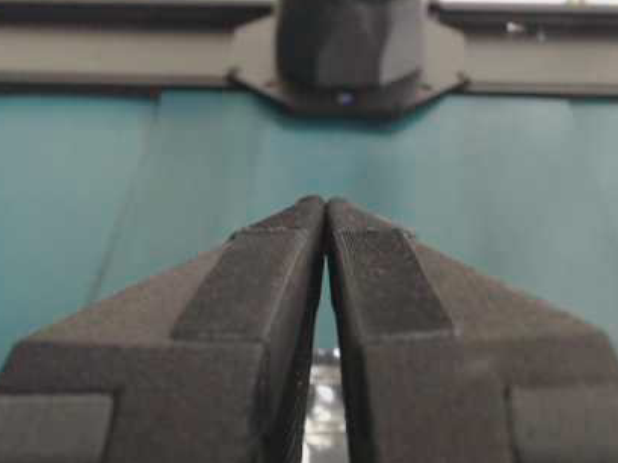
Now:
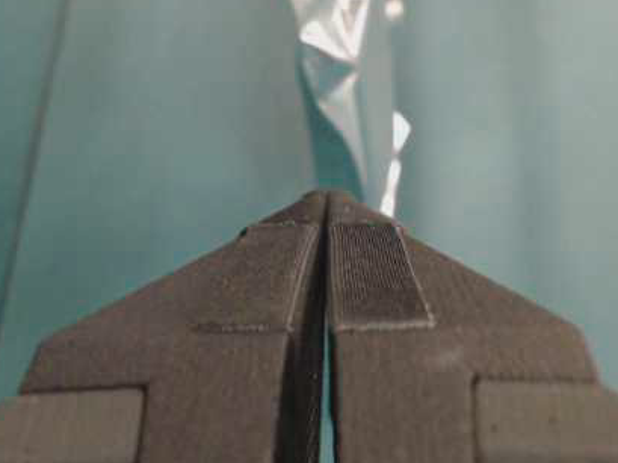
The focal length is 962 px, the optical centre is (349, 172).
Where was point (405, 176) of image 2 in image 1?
hidden
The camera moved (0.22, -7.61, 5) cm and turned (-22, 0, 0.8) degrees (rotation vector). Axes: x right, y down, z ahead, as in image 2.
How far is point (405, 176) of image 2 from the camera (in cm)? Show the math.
In image 1: hidden, so can't triangulate
Depth by eye ~ 47.9 cm
